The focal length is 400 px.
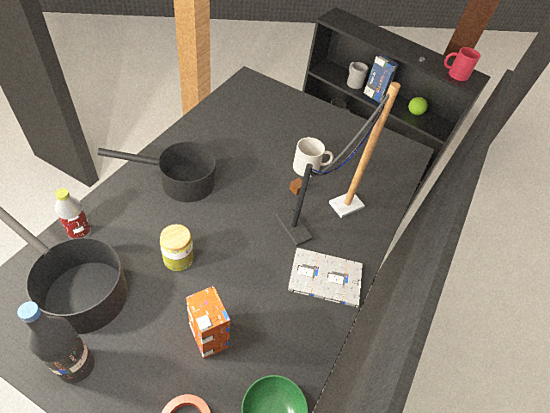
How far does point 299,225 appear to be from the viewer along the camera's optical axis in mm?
1199

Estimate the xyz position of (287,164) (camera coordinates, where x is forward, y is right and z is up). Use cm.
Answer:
(137.2, 4.3, 14.2)

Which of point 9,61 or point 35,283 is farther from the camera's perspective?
point 9,61

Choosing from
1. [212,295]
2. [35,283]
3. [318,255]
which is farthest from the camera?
[318,255]

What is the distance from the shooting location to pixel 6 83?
1.95m

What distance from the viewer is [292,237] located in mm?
1171

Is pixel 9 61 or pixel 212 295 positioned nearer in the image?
pixel 212 295

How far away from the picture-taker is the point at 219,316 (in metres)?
0.84

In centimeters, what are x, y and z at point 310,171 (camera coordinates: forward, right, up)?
(100.7, 8.9, 8.7)

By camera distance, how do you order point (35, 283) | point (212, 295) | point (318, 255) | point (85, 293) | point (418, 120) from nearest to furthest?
point (212, 295), point (35, 283), point (85, 293), point (318, 255), point (418, 120)

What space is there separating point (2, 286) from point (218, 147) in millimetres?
738

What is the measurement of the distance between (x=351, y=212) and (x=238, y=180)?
0.38 m

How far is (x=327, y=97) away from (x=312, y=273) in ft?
4.24

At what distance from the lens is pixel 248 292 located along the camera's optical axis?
1.06 meters

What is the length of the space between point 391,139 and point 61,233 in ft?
3.78

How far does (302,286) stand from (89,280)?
550mm

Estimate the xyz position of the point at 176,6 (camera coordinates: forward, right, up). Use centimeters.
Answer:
(204.2, -50.0, 101.5)

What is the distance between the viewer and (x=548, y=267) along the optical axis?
7.545 ft

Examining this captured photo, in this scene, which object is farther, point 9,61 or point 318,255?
point 9,61

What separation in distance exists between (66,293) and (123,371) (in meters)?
0.25

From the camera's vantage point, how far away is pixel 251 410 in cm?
87.7

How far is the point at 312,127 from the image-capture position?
150.7 cm

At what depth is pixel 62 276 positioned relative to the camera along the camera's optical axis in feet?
3.37
